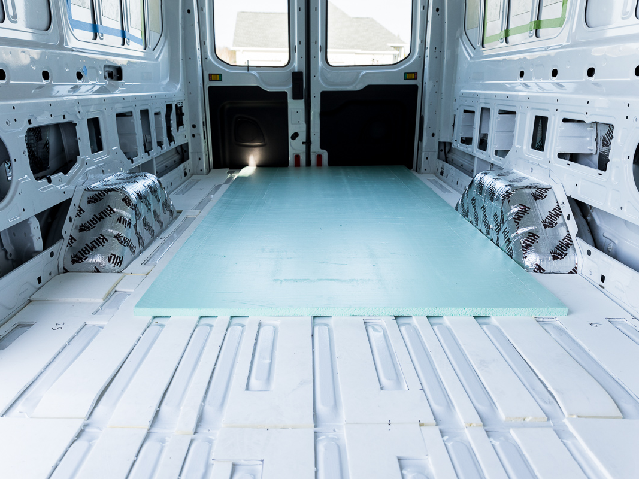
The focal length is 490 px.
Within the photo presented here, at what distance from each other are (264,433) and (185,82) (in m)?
5.15

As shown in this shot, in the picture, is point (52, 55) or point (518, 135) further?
point (518, 135)

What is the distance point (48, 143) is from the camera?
9.76 feet

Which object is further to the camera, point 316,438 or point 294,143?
point 294,143

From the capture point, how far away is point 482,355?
206 cm

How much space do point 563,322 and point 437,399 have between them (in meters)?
0.96

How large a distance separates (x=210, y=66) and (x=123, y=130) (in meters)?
2.42

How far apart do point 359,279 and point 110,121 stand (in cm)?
226

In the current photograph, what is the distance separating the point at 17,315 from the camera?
2382mm

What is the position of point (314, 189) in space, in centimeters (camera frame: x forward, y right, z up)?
(510, -5, 52)

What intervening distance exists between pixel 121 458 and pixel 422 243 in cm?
239

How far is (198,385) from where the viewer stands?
184 centimetres

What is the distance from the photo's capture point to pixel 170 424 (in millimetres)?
1659

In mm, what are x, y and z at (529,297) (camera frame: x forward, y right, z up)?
(2537, 1082, -302)

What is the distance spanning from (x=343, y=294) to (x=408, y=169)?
397 cm

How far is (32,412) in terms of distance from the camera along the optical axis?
5.62 ft

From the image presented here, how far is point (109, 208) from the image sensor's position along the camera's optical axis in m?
3.07

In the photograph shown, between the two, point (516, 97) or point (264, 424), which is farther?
point (516, 97)

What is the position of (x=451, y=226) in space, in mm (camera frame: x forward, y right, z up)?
(3765, 1017, 99)

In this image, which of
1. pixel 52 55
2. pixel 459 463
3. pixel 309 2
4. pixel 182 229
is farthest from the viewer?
pixel 309 2

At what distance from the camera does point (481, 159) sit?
4.73 meters

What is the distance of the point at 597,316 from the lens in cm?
242

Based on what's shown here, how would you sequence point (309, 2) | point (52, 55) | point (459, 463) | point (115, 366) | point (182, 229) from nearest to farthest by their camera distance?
point (459, 463) → point (115, 366) → point (52, 55) → point (182, 229) → point (309, 2)
